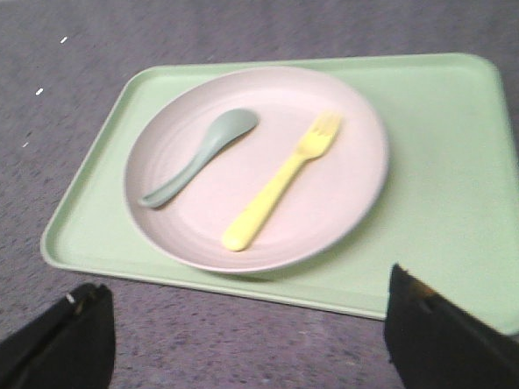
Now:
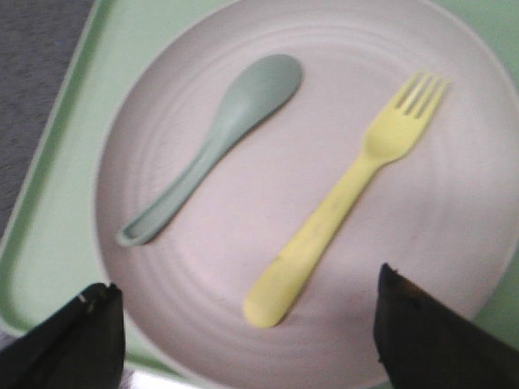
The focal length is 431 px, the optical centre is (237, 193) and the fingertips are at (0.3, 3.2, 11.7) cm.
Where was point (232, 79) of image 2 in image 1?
[214, 121]
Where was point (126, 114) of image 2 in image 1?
[146, 136]
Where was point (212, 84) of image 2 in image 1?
[201, 126]
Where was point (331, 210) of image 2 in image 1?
[278, 182]
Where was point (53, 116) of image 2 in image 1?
[94, 145]
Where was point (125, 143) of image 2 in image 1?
[145, 153]
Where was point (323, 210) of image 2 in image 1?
[272, 182]
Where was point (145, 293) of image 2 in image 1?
[156, 233]
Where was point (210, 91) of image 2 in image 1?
[200, 130]
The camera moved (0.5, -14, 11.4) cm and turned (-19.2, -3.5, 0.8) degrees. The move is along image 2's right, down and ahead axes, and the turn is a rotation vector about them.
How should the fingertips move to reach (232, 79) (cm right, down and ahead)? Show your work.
In image 1: (214, 121)
Lens distortion: small
Without the rotation = (214, 121) rotated by (19.2, 3.5, -0.8) degrees = (237, -42)
Parallax in y = -42 - 79 = -121 px
Pixels from centre = -42 - 193 = -235 px
Depth = (focal length * move down - pixels from centre * move ahead) / parallax = (431 * (-14) - (-235) * 11.4) / (-121) = (-6034 - (-2679)) / (-121) = -3355 / (-121) = 27.7 cm
Right of the camera = (x - centre x) * depth / focal length = (232 - 237) * 27.7 / 431 = -0.3 cm
Down from the camera = (y - centre y) * depth / focal length = (79 - 193) * 27.7 / 431 = -7.3 cm
Offset = (right, down, depth) - fingertips = (-0.3, -7.3, 27.7) - (0.3, 3.2, 11.7) = (-0.6, -10.5, 16.0) cm
Between the fingers? no
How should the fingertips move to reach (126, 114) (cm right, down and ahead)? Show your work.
In image 1: (146, 136)
Lens distortion: small
Without the rotation = (146, 136) rotated by (19.2, 3.5, -0.8) degrees = (163, -21)
Parallax in y = -21 - 114 = -135 px
Pixels from centre = -21 - 193 = -214 px
Depth = (focal length * move down - pixels from centre * move ahead) / parallax = (431 * (-14) - (-214) * 11.4) / (-135) = (-6034 - (-2439.6)) / (-135) = -3594.4 / (-135) = 26.6 cm
Right of the camera = (x - centre x) * depth / focal length = (126 - 237) * 26.6 / 431 = -6.9 cm
Down from the camera = (y - centre y) * depth / focal length = (114 - 193) * 26.6 / 431 = -4.9 cm
Offset = (right, down, depth) - fingertips = (-6.9, -4.9, 26.6) - (0.3, 3.2, 11.7) = (-7.2, -8.1, 14.9) cm
Between the fingers? no
